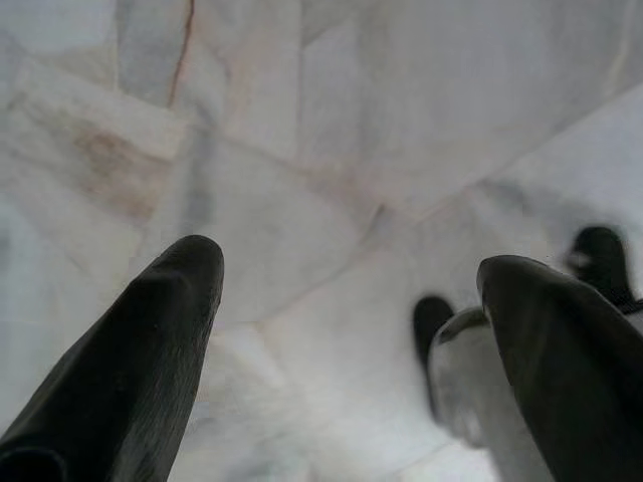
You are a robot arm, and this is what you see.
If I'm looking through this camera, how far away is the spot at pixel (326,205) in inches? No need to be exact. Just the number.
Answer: 25
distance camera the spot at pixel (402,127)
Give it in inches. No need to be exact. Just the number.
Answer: 25
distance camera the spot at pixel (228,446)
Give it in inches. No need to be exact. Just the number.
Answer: 26
